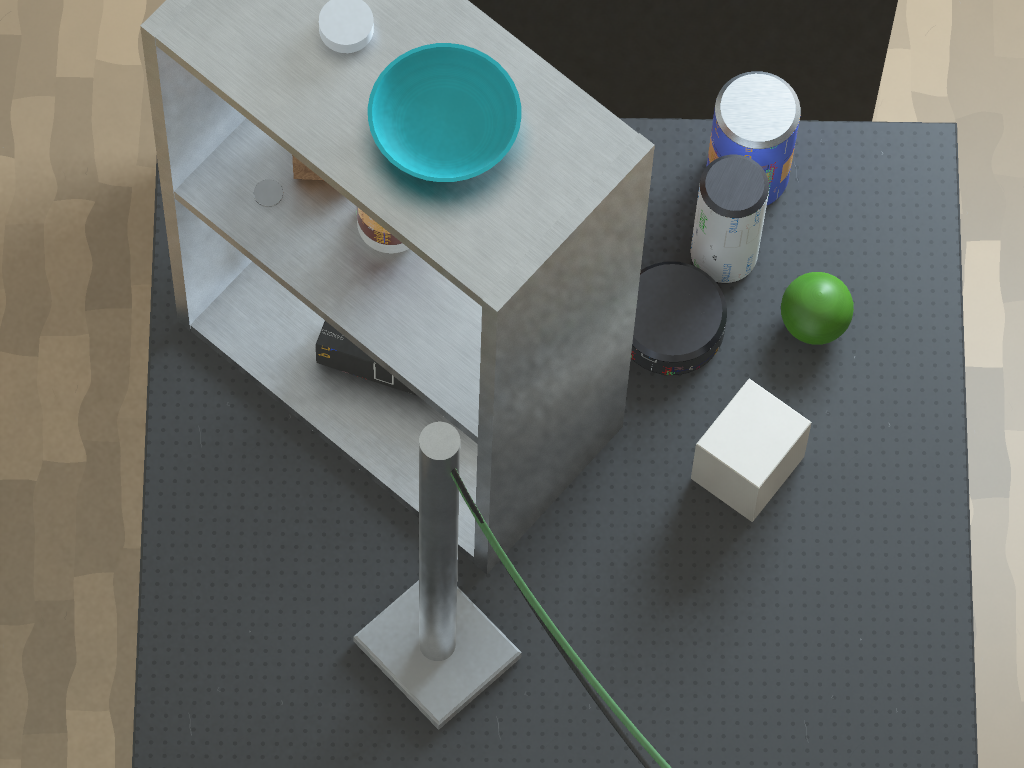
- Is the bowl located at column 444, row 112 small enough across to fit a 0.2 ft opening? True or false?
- false
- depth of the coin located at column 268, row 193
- 10.8 ft
